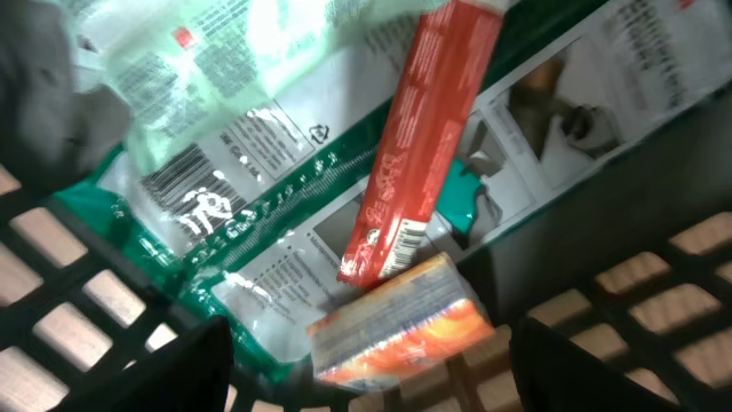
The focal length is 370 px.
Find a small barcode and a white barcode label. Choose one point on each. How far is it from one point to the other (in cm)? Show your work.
Small barcode: at (189, 189), depth: about 15.9 cm
White barcode label: at (410, 234), depth: about 15.7 cm
Offset across the image: about 9.6 cm
Depth offset = 15.9 - 15.7 = 0.2 cm
Distance = sqrt(offset across the image^2 + depth offset^2) = sqrt(9.6^2 + 0.2^2) = 9.6 cm
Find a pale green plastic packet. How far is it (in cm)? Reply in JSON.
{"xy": [204, 56], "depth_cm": 12.9}
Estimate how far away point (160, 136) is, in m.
0.145
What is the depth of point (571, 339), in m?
0.157
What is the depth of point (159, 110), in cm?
13.8
